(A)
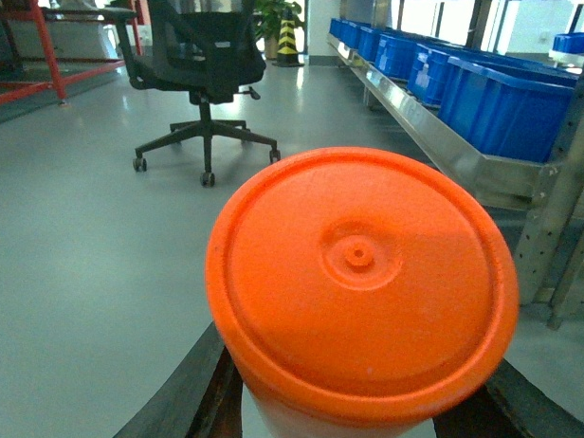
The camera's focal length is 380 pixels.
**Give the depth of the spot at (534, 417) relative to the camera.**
It's about 6.0 centimetres away.

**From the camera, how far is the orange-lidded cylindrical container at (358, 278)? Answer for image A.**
6.2 centimetres or so.

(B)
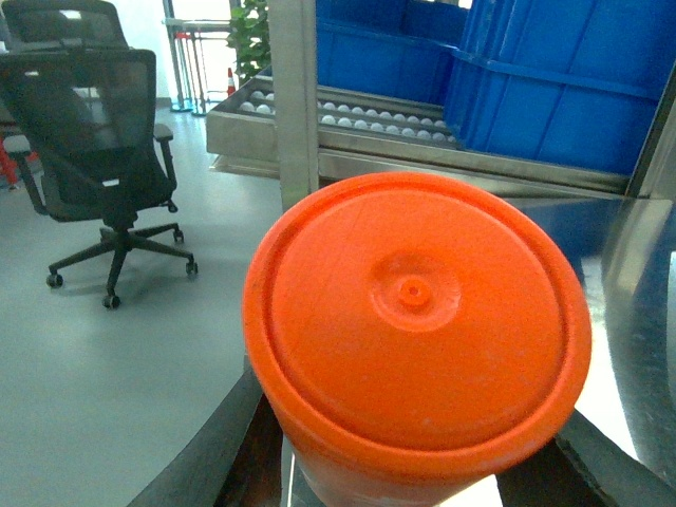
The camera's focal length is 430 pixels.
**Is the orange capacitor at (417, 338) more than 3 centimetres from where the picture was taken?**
yes

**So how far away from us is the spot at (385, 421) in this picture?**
5.9 centimetres from the camera.

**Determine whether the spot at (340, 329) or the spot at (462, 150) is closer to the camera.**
That's the spot at (340, 329).

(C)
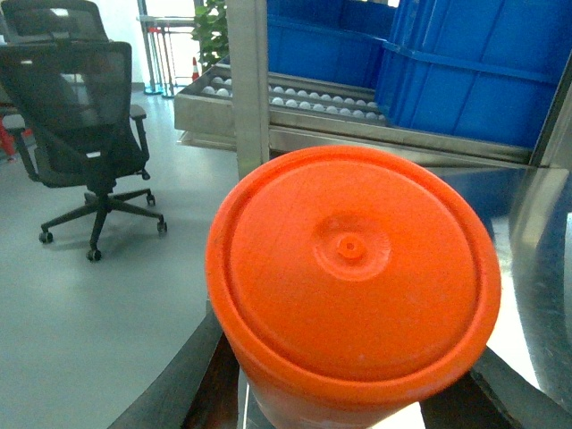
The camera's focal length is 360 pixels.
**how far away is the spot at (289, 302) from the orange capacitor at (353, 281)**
I get 1.2 centimetres.

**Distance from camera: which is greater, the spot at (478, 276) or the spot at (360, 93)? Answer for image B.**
The spot at (360, 93) is the farther one.

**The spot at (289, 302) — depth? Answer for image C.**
About 6.1 centimetres from the camera.

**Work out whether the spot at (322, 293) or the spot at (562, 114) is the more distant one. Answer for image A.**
The spot at (562, 114) lies farther out.

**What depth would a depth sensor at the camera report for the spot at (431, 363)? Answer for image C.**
It's about 5.9 centimetres away.

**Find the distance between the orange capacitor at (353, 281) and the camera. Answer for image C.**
That's 6.1 centimetres.

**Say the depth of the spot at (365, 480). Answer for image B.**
I'd say 6.4 centimetres.

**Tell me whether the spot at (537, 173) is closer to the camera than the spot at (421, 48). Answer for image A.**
yes

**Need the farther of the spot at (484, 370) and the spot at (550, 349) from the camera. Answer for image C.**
It's the spot at (550, 349).

